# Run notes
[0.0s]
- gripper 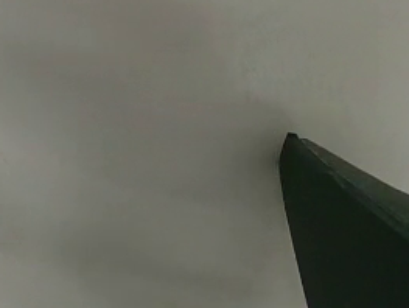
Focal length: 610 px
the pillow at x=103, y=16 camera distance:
186 millimetres.
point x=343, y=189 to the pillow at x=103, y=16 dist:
101 millimetres.
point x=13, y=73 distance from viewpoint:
191 millimetres.
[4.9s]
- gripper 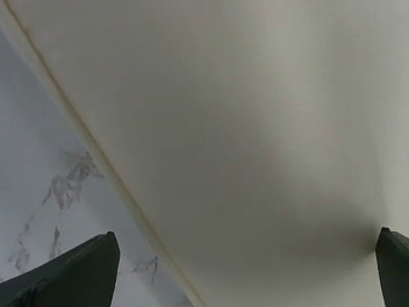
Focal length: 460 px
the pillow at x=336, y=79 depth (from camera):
149 millimetres.
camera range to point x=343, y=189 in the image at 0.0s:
117 millimetres.
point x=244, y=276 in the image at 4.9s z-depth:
168 millimetres.
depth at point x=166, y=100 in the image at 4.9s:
148 millimetres.
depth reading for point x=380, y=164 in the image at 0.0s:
190 millimetres.
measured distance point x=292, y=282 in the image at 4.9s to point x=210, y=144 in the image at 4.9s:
63 millimetres.
